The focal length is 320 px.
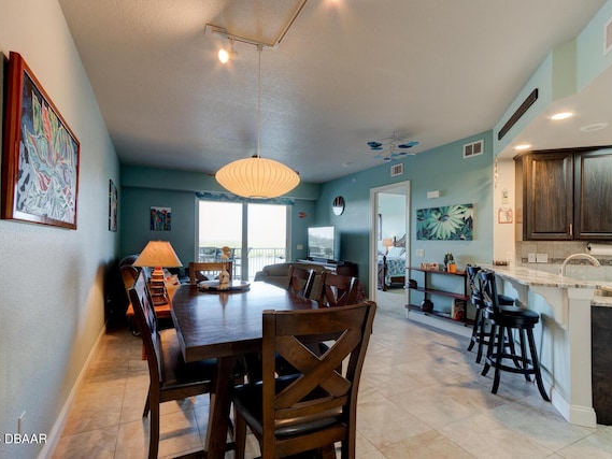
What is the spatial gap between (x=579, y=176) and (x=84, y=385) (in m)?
5.33

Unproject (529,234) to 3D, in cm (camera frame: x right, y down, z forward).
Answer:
(259, 6, 370)

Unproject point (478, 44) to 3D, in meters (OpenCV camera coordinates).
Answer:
(1.20, -1.29, 2.24)

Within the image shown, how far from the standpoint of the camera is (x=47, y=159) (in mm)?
1678

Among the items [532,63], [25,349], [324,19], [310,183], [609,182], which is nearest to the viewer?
[25,349]

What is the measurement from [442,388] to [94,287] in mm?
3477

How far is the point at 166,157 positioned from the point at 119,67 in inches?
120

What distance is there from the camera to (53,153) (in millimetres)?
1769

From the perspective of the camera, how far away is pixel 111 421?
2.17 m

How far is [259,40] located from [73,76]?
4.51 ft

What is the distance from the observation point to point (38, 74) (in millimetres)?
1610

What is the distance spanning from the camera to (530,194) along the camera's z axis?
3696mm

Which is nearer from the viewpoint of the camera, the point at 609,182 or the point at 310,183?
the point at 609,182

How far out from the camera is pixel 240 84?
2.87m

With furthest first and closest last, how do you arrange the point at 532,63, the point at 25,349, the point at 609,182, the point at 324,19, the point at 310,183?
the point at 310,183
the point at 609,182
the point at 532,63
the point at 324,19
the point at 25,349

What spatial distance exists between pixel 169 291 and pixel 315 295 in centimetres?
130

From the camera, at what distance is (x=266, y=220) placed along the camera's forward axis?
7709 millimetres

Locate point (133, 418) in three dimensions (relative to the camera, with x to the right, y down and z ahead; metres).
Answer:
(-1.20, 1.32, 2.22)

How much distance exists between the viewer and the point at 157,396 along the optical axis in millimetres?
1654

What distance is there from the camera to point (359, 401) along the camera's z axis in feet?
8.16

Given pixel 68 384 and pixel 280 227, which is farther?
pixel 280 227

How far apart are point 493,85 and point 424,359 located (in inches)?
108

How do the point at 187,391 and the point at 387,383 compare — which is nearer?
the point at 187,391
